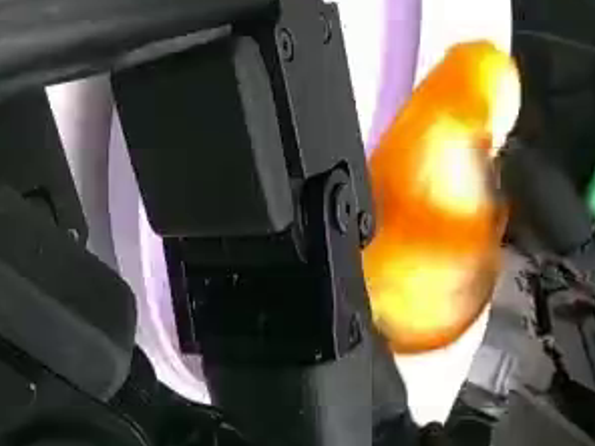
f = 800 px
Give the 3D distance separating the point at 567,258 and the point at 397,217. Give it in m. 0.046 metres or so.
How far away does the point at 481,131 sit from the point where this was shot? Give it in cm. 21.7 centimetres, roughly.
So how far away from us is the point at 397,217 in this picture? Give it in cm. I'd estimate 21.3 centimetres.
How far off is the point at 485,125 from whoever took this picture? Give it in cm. Its depth is about 21.7 centimetres.
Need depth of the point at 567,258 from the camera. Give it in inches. I'd say 8.2 inches.
